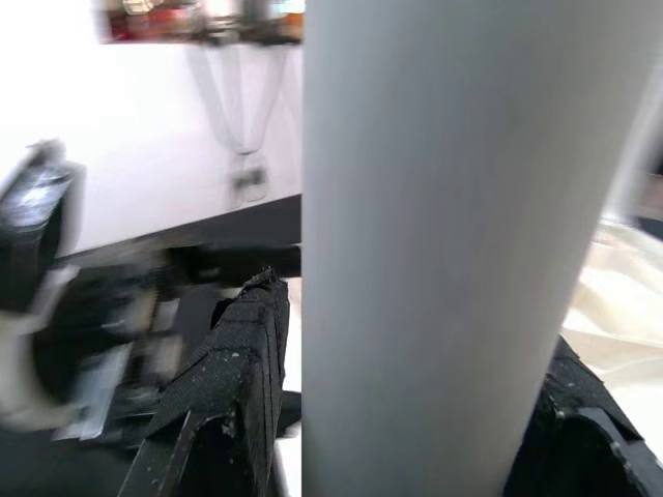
| sensor-to-point at (382, 434) distance | 60 millimeters |
| sensor-to-point at (252, 319) distance | 77 millimeters |
| sensor-to-point at (436, 401) distance | 56 millimeters |
| sensor-to-point at (335, 366) distance | 60 millimeters |
| sensor-to-point at (421, 413) distance | 57 millimeters |
| sensor-to-point at (250, 337) distance | 72 millimeters |
